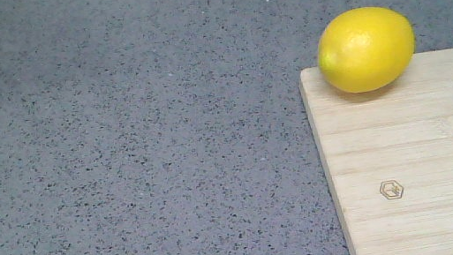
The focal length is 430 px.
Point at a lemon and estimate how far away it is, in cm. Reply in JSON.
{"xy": [366, 46], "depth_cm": 32.6}
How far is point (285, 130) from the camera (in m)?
0.381
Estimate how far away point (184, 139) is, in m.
0.379
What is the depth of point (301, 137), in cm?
37.6
